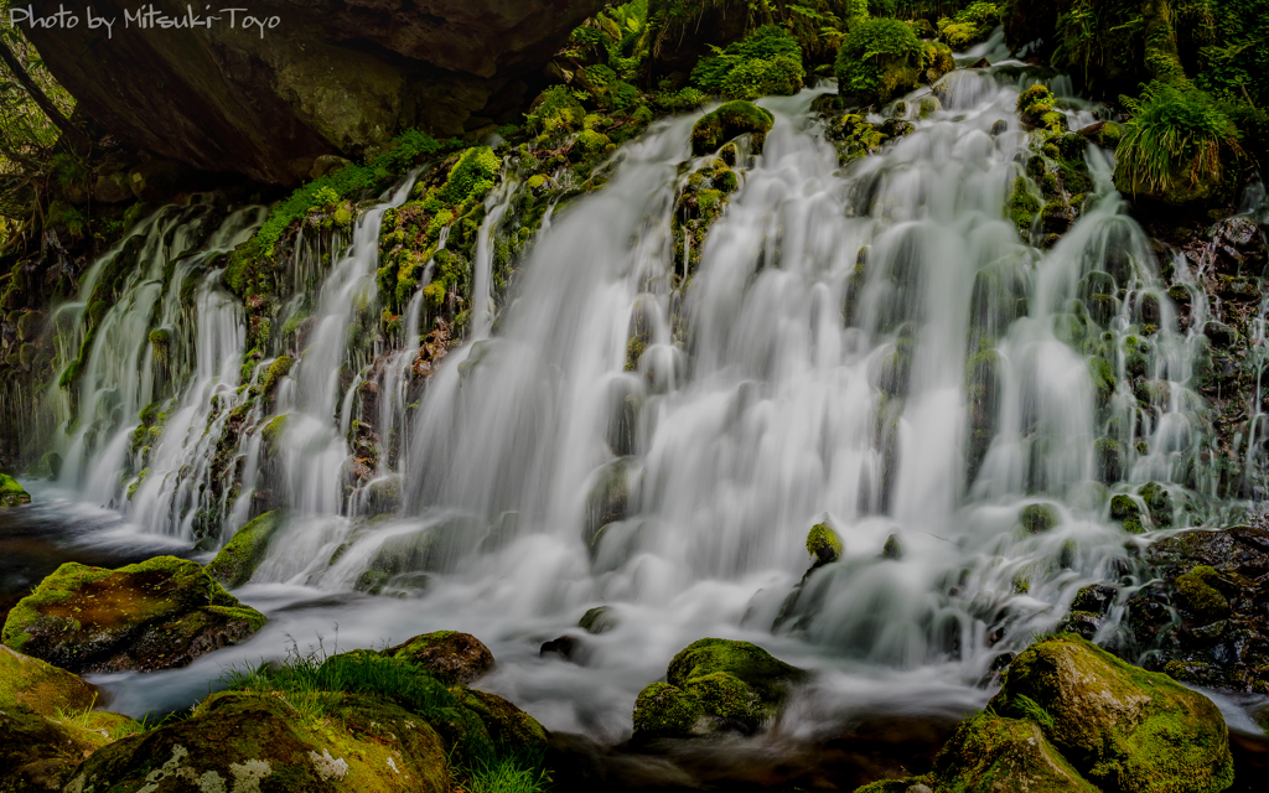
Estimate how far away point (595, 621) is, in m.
6.824
